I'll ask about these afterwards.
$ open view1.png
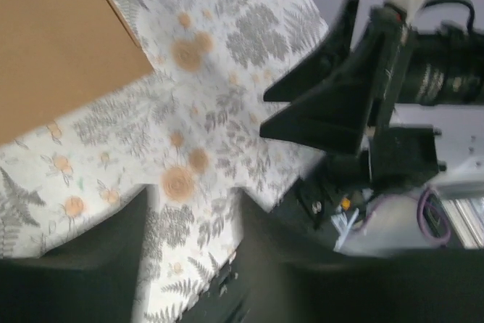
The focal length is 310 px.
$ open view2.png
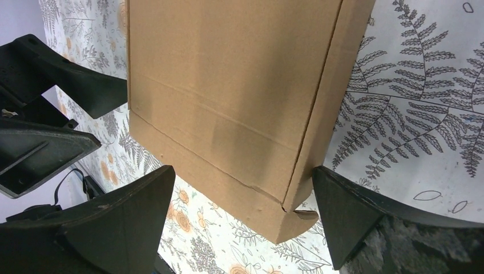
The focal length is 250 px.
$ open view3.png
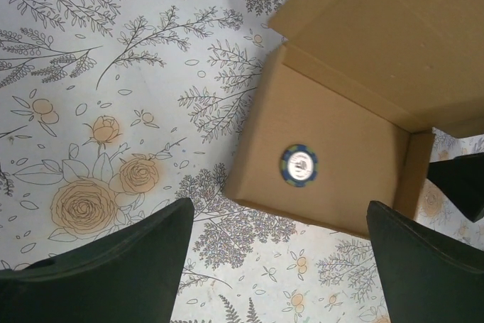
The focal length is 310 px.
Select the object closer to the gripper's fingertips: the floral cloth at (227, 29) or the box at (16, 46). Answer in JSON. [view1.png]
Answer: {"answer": "box"}
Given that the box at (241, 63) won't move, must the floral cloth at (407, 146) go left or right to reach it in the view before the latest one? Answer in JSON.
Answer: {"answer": "left"}
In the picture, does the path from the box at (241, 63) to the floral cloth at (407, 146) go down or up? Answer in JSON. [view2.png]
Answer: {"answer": "down"}
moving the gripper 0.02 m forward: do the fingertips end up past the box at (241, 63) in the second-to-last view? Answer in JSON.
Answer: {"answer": false}
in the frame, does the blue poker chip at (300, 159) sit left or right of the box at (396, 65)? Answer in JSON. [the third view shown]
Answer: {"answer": "left"}
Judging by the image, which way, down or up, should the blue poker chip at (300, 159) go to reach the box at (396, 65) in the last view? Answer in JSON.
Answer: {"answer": "up"}
